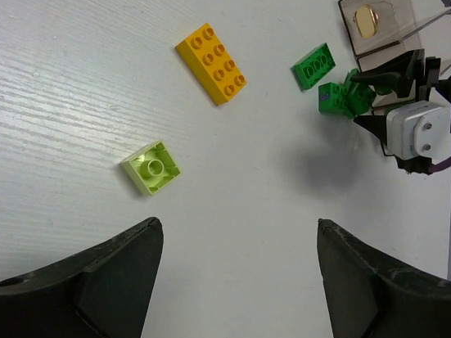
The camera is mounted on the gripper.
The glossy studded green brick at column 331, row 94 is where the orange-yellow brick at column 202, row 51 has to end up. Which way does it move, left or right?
right
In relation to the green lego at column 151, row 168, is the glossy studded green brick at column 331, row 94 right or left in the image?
right
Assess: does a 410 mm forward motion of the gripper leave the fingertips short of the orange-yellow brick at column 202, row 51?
nope
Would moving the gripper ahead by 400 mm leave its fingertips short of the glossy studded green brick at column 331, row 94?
nope
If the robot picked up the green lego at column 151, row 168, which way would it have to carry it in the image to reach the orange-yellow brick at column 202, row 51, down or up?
up
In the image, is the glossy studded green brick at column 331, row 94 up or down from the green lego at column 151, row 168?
up
